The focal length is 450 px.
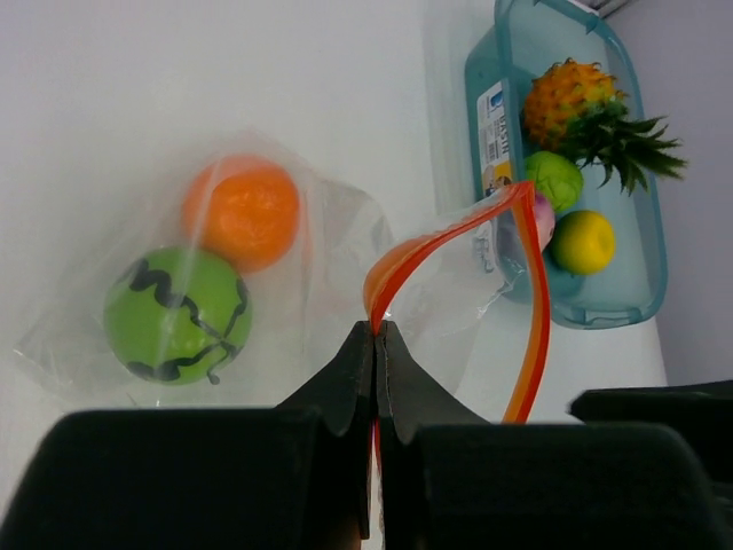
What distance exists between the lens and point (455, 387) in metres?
0.425

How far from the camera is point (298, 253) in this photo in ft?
1.207

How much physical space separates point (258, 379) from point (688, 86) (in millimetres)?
714

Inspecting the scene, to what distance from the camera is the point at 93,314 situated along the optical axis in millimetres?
285

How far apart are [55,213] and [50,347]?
0.278 feet

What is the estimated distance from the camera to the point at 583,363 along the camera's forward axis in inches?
21.27

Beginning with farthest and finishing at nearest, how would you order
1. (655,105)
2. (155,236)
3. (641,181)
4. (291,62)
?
(655,105)
(641,181)
(291,62)
(155,236)

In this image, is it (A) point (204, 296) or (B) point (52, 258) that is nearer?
(A) point (204, 296)

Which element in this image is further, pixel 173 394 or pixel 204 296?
pixel 173 394

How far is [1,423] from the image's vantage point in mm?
254

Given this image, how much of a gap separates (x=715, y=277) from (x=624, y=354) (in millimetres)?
178

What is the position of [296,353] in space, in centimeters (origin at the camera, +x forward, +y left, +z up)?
(35.3, 6.0, -6.1)

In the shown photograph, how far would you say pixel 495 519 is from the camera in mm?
29

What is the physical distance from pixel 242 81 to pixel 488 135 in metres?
0.241

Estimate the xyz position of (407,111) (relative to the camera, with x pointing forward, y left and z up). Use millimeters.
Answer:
(455, -35, 167)

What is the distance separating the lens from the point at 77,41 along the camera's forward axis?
1.003ft

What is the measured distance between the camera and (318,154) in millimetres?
393
